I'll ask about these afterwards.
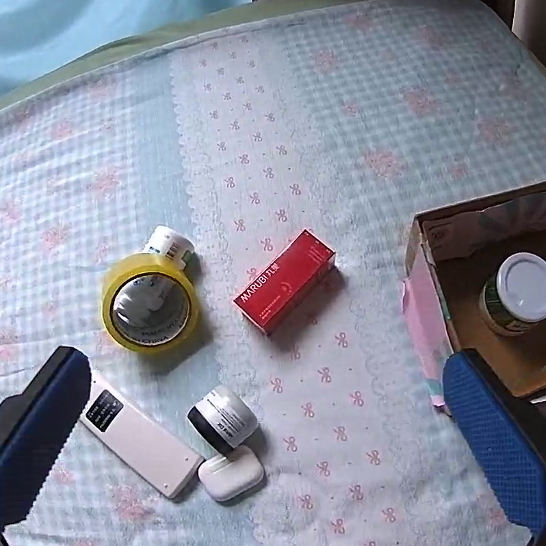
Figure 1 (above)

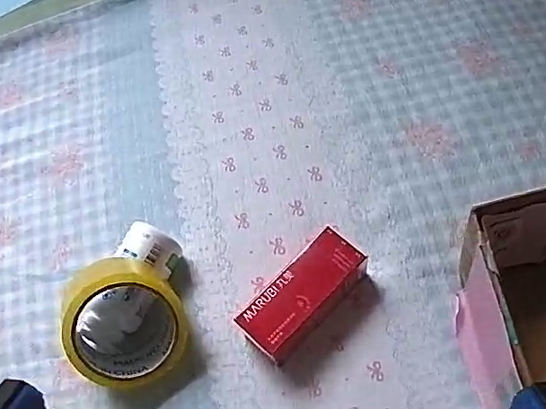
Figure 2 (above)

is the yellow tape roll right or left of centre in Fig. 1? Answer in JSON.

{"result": "left"}

